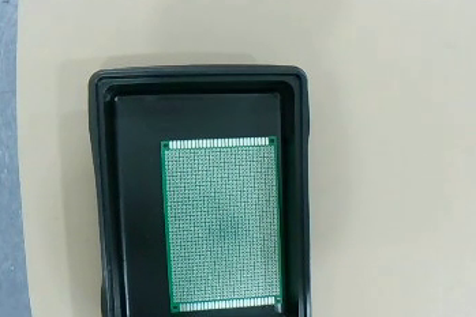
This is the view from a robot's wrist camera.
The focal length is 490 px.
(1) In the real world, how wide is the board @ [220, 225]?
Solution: Approx. 3.1 inches
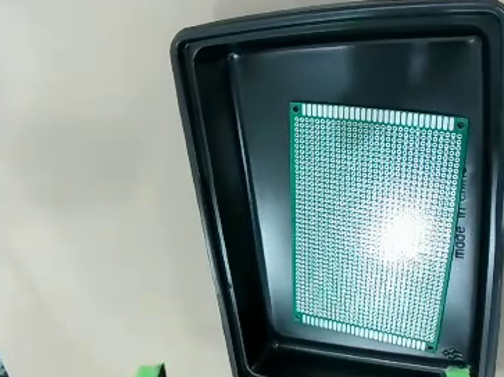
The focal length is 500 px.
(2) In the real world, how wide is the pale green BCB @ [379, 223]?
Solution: Approx. 3.2 inches
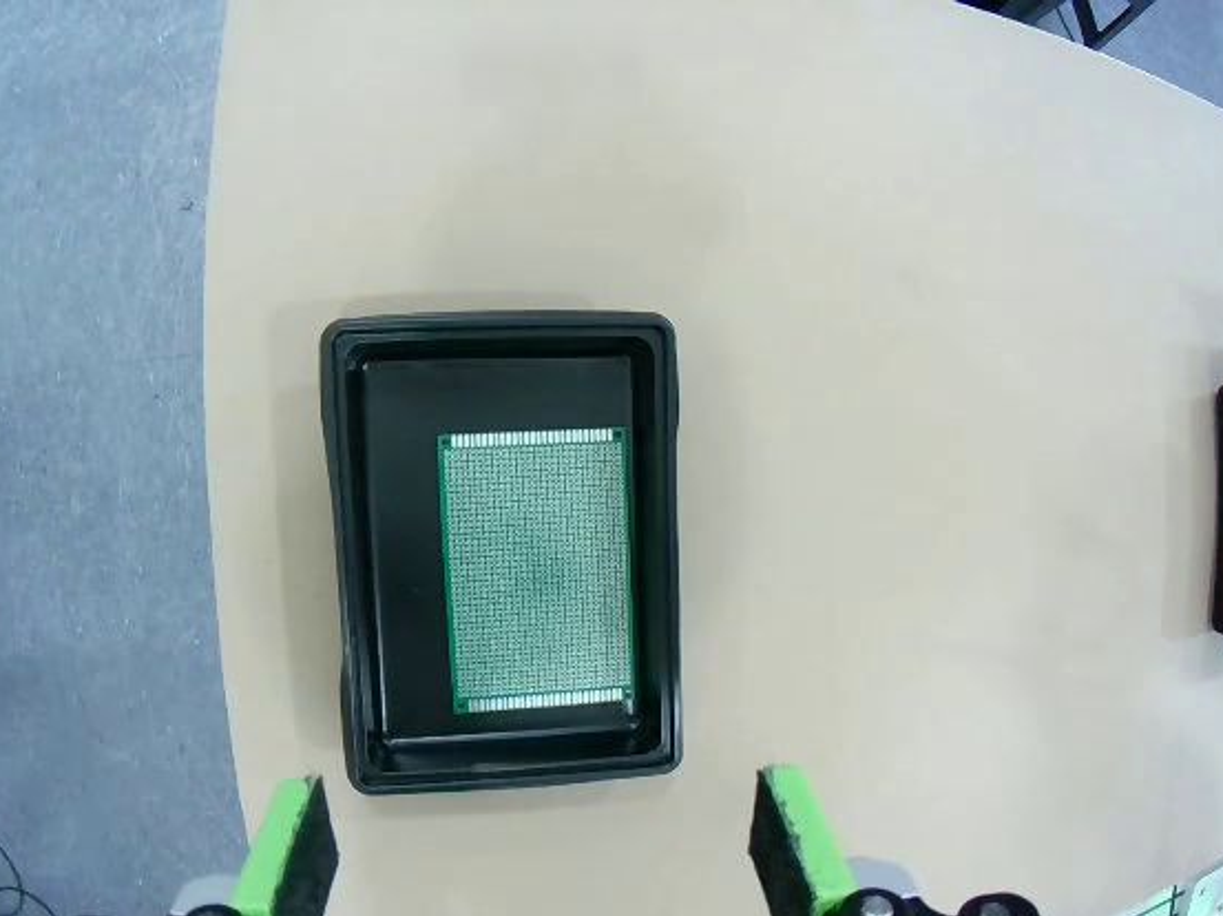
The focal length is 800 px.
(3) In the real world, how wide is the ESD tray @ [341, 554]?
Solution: Approx. 5.3 inches
